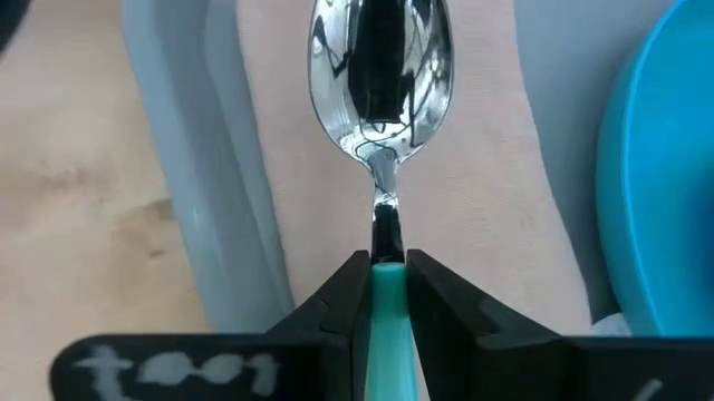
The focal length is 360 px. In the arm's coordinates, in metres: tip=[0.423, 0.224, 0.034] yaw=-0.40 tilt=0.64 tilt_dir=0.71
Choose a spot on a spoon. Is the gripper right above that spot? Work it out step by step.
Spoon: pixel (379, 67)
Spot straight below the gripper: (392, 266)
Gap right in the image ≈ -0.012 m
Gap up in the image ≈ 0.051 m
Image right, in the arm's axes = (cos(yaw), sin(yaw)) = (cos(-0.40), sin(-0.40)) = (0.921, -0.389)
Image up, in the arm's axes = (-sin(yaw), cos(yaw)) = (0.389, 0.921)
Move = gap right × image right + gap up × image up = -0.012 × (0.921, -0.389) + 0.051 × (0.389, 0.921) = (0.009, 0.052) m
New position = tip + move = (0.423, 0.224) + (0.009, 0.052) = (0.432, 0.276) m
Length of the move = √(0.009² + 0.052²) = 0.053 m
Lined up (within 0.02 m)? 0.053 ≥ 0.02, so no
